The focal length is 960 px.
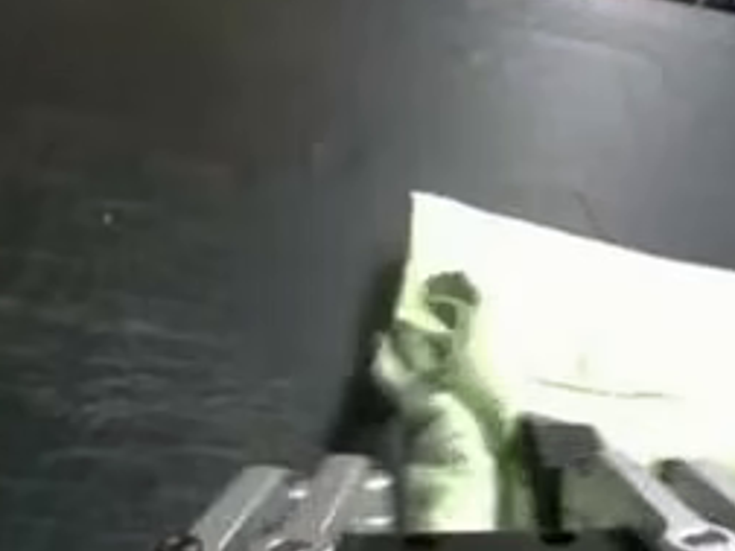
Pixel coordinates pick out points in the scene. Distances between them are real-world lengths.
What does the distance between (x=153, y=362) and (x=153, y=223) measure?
64 mm

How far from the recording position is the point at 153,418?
0.742 feet

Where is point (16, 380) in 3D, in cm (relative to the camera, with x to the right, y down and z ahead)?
(-8.1, 2.4, 22.9)

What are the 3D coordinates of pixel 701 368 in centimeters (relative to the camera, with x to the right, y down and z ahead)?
(9.6, 2.7, 27.1)

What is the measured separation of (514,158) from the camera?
1.229ft

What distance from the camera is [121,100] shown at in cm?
35.8

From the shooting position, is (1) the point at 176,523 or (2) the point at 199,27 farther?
(2) the point at 199,27

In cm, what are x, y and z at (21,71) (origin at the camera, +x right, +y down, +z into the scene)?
(-12.8, -7.6, 36.1)

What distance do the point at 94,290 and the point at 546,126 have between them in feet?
0.721

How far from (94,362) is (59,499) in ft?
0.142

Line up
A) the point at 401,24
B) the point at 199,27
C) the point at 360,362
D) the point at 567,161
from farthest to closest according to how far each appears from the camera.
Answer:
the point at 401,24
the point at 199,27
the point at 567,161
the point at 360,362

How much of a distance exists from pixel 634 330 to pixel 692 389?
2.4 cm

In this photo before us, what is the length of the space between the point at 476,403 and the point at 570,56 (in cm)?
28.3

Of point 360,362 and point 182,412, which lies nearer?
point 182,412

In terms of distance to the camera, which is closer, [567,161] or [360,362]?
[360,362]

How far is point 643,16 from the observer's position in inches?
22.26

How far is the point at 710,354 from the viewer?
277mm

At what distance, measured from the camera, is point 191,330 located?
25.4 centimetres

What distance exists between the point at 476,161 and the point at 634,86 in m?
0.144

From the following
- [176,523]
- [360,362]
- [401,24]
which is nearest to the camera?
[176,523]

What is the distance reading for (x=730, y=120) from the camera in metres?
0.453

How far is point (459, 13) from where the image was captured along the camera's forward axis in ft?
1.657

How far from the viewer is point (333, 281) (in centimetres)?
28.5
